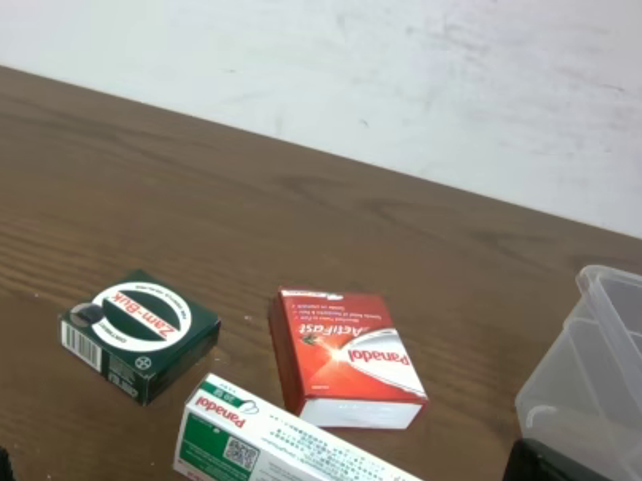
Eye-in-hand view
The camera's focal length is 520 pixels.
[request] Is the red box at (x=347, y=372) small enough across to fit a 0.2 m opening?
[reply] Yep.
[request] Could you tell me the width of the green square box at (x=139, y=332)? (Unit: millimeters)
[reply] 65 mm.
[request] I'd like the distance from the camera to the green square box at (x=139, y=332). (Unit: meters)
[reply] 0.279 m.
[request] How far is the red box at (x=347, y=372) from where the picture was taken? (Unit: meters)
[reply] 0.282 m.
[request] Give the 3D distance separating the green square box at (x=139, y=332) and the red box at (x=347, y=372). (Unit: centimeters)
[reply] 11.5 cm.
